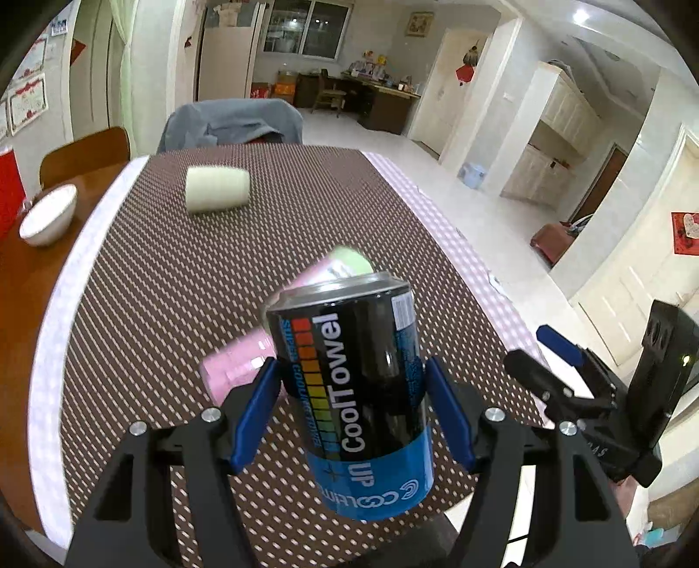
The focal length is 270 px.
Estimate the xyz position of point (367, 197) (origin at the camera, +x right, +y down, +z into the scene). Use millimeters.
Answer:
(34, -195, 531)

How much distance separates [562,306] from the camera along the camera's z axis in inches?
70.82

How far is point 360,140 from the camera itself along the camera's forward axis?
293.6cm

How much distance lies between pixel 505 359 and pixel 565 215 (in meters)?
5.136

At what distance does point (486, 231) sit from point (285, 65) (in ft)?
13.820

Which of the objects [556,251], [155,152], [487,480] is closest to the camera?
[487,480]

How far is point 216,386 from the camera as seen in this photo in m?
0.187

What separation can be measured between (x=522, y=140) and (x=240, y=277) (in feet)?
11.674

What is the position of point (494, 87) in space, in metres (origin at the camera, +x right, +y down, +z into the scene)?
(1.579, -2.256, 2.001)

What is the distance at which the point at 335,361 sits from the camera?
0.291ft

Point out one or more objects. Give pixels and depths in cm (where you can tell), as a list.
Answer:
- white bowl (46, 214)
- grey-draped chair (232, 125): 72.0 cm

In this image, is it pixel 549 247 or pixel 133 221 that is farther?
pixel 549 247

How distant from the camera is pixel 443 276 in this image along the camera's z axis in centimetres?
42.0

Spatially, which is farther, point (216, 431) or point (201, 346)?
point (201, 346)

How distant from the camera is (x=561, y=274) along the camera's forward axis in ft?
6.294

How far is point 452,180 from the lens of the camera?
278.9cm

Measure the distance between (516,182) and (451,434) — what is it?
390.8 centimetres

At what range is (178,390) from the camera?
0.711ft
